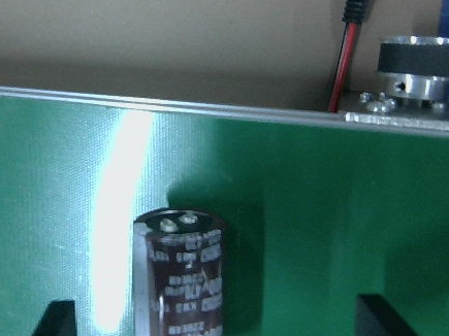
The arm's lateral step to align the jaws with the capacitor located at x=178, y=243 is 1 cm left.
